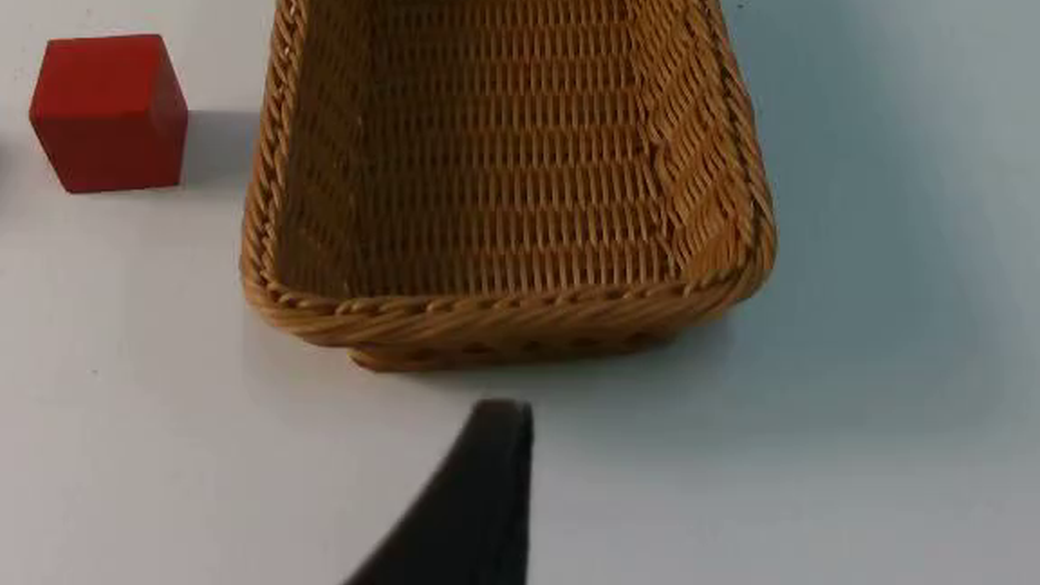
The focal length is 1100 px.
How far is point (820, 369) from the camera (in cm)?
44.9
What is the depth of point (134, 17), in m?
0.58
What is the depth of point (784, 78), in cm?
56.0
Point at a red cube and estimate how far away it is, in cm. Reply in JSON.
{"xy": [107, 109], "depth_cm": 46.7}
